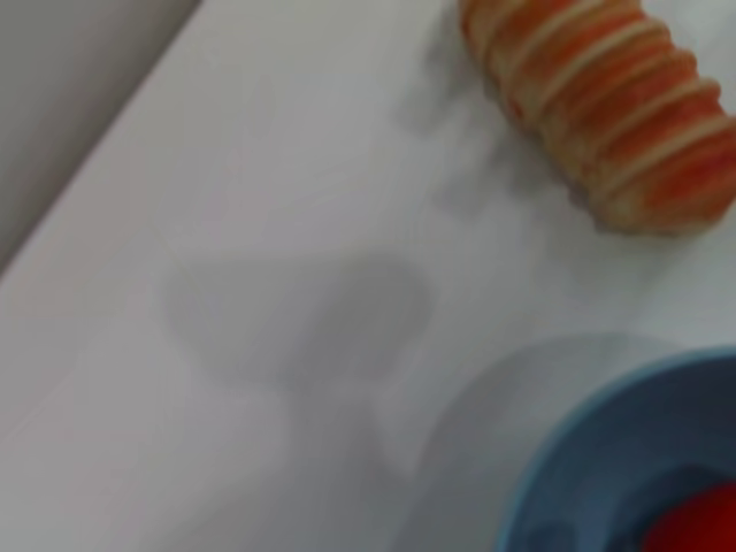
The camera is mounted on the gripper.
How much distance separates the camera from the point at (661,308)? Roughly is fine. -> 272mm from the camera.
For this image, determine the depth of the point at (253,142). Roughly is fine. -> Roughly 310mm from the viewpoint.
Depth estimate for the point at (474,16), please. Roughly is fine. -> Roughly 287mm from the viewpoint.
Say which is nearer to the lens: the point at (257,427) or the point at (428,59). -> It looks like the point at (257,427) is nearer.
What's the distance to the point at (500,461) from the camera position? Roughly is fine. -> 260mm or so.
How far away does the point at (120,444) sit from the point where this was shot? Roughly is fine. -> The depth is 276mm.
